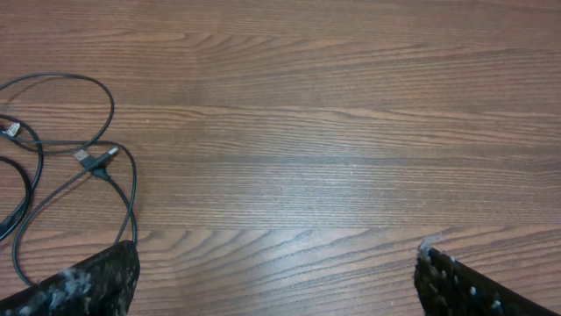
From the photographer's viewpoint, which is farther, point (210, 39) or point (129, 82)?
point (210, 39)

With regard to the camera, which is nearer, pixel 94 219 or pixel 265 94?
pixel 94 219

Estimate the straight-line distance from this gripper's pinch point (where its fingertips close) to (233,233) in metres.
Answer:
0.24

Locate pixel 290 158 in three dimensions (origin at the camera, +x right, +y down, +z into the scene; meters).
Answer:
(0.012, 0.000, 0.364)

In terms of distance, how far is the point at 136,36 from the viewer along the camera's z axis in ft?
1.35

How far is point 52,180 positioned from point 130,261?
1.069 feet

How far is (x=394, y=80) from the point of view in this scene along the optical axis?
0.42 meters

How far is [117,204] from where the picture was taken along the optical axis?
327mm

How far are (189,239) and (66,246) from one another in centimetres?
13.2

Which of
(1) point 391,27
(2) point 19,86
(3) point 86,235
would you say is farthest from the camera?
(1) point 391,27

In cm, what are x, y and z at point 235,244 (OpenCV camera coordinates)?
(-5.2, 9.7, 32.3)

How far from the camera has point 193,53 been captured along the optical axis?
16.08 inches

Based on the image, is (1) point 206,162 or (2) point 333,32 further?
(2) point 333,32

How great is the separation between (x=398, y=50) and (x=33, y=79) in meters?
0.52

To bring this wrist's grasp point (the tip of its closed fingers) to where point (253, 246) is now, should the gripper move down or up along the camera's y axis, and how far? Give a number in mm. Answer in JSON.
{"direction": "down", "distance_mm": 66}

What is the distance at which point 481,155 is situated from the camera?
38.7 cm

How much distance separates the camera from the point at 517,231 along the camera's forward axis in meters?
0.35

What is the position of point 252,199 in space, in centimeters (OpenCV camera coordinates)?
(-3.4, 4.9, 34.2)

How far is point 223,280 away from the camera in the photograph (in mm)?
309

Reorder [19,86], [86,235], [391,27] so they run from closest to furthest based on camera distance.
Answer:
1. [86,235]
2. [19,86]
3. [391,27]

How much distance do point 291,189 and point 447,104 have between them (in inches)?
10.41

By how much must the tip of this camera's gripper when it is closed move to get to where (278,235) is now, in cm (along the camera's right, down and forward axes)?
(-0.3, 5.6, 23.5)

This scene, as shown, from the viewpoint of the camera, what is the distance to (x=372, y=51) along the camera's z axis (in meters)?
0.43

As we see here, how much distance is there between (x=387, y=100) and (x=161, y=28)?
1.137ft

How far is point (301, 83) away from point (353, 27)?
14.0 centimetres

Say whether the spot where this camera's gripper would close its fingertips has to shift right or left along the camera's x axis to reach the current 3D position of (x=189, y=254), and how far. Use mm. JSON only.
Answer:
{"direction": "left", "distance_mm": 101}

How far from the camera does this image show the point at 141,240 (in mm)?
316
